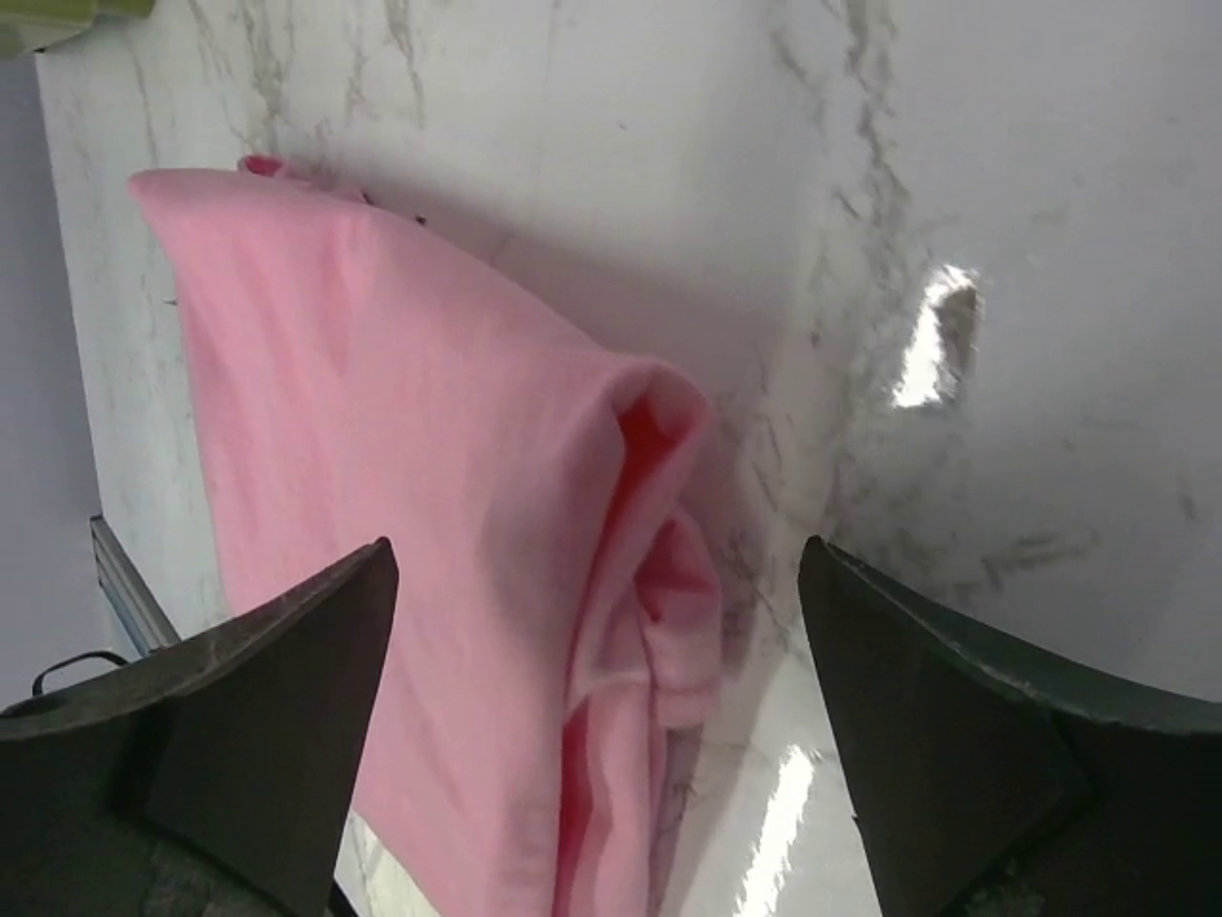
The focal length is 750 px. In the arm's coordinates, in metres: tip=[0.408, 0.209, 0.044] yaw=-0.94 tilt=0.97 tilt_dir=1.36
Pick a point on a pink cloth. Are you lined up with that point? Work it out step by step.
Pink cloth: pixel (388, 390)
Spot straight below the gripper: (598, 564)
Error right in the image ≈ -0.070 m
Error up in the image ≈ 0.030 m
Image right, in the arm's axes = (cos(yaw), sin(yaw)) = (cos(-0.94), sin(-0.94)) = (0.590, -0.808)
Image up, in the arm's axes = (-sin(yaw), cos(yaw)) = (0.808, 0.590)
Move = error right × image right + error up × image up = -0.070 × (0.590, -0.808) + 0.030 × (0.808, 0.590) = (-0.017, 0.074) m
Target = tip + move = (0.408, 0.209) + (-0.017, 0.074) = (0.391, 0.283) m
Length of the move = √((-0.017)² + 0.074²) = 0.076 m
Lined up (within 0.02 m)? 0.076 ≥ 0.02, so no
